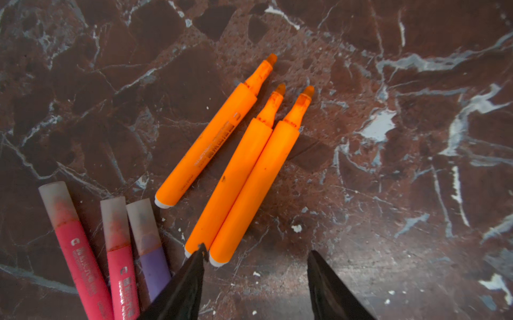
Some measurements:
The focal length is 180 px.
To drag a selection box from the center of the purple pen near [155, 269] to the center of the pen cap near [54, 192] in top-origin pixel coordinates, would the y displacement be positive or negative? negative
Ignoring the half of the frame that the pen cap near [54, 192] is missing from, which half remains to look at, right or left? left
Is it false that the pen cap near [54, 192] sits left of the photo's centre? no
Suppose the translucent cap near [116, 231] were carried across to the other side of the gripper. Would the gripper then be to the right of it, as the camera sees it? no
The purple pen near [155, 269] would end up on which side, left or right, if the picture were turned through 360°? left
